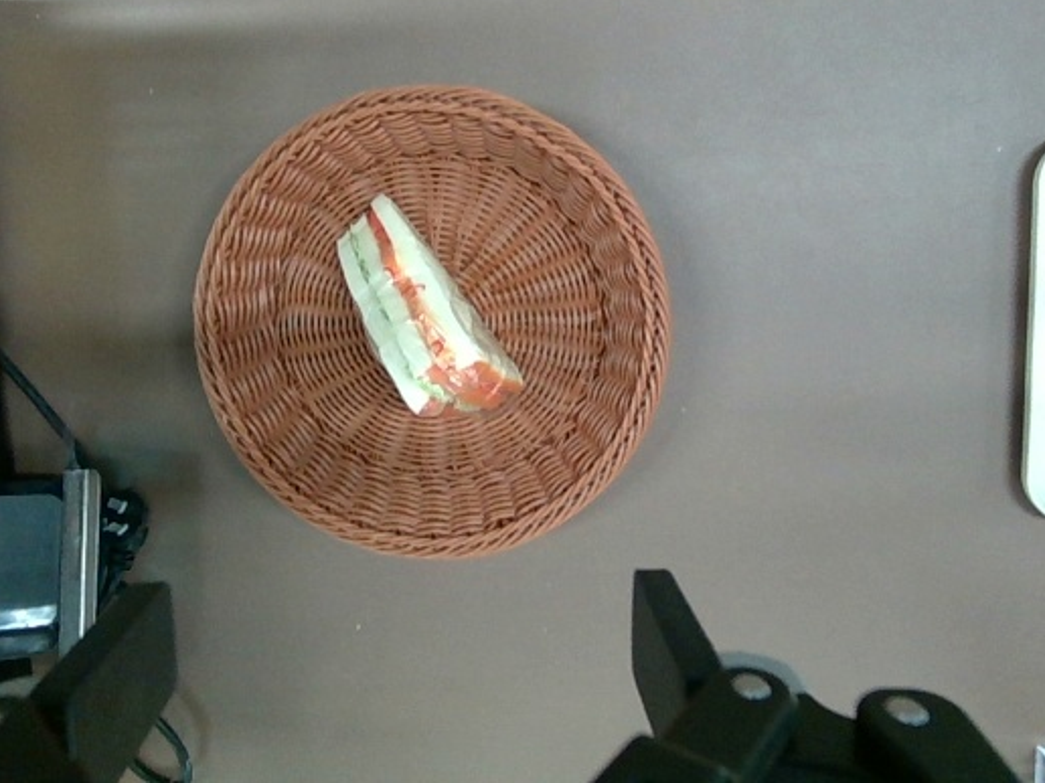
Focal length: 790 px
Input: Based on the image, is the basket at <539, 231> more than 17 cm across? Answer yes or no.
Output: Yes.
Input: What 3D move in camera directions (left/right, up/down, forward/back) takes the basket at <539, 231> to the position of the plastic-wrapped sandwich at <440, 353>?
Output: 5.5 cm left, 7.4 cm down, 10.1 cm back.
